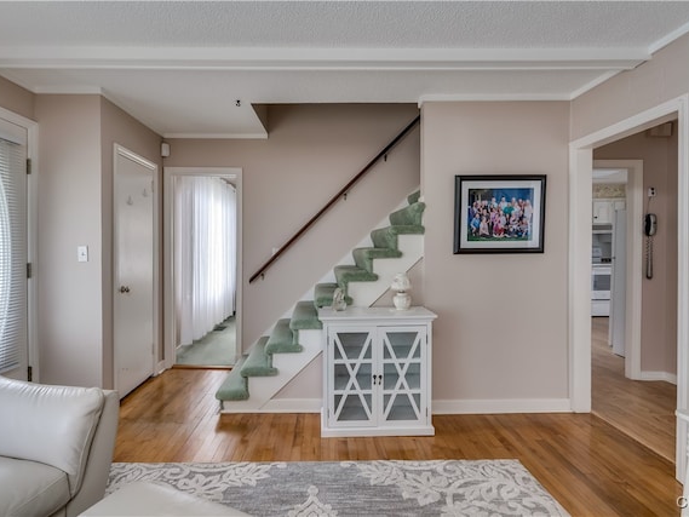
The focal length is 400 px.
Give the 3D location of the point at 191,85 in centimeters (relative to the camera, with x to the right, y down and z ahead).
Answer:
(-107, -121, 279)

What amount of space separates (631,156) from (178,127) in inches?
167

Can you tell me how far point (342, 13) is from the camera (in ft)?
6.67

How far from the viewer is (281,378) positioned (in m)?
3.02

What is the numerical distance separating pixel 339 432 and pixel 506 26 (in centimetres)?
263

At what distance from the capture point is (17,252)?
2.71 meters

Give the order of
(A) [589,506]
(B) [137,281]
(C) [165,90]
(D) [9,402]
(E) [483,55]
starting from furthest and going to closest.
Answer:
(B) [137,281]
(C) [165,90]
(E) [483,55]
(A) [589,506]
(D) [9,402]

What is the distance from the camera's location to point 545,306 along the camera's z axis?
3.12m

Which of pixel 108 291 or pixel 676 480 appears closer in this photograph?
pixel 676 480

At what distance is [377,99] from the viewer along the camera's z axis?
3.13m

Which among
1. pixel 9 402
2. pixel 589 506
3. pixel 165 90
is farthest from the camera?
pixel 165 90

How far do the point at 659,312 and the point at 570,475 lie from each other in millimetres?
2396

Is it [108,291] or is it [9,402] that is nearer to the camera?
[9,402]

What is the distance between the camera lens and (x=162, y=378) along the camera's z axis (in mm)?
3871

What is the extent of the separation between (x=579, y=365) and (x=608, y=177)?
4.34 meters

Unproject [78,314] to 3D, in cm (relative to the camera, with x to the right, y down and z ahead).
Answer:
(-192, 40, 287)

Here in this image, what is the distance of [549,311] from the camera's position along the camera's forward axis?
3.12 meters

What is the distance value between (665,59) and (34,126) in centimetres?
405

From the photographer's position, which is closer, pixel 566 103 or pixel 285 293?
pixel 566 103

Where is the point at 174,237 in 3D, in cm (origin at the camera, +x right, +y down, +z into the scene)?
(-177, -21, 418)

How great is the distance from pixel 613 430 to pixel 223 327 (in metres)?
5.11

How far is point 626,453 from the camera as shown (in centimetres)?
251

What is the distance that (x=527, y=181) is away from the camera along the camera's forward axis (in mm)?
3040
